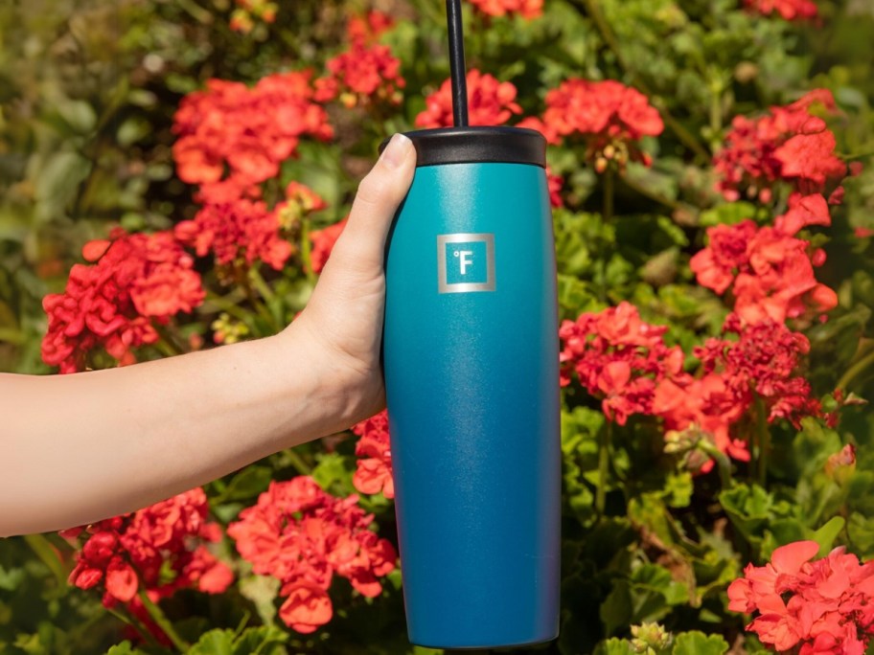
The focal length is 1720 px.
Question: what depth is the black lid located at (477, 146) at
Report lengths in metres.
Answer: 0.700 meters

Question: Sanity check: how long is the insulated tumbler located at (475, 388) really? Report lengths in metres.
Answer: 0.214 meters

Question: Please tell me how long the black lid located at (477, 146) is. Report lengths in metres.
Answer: 0.067 meters

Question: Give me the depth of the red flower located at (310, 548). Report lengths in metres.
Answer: 0.815 meters

